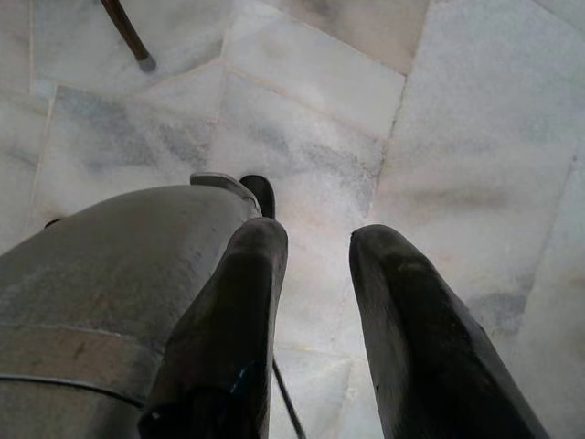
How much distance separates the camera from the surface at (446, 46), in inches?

23.7

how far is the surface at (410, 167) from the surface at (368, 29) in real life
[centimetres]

23.5

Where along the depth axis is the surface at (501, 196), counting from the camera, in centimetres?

63.0

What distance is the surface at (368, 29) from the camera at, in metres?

0.597

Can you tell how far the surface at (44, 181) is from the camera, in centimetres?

61.1

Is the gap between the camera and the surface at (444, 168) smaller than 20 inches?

no

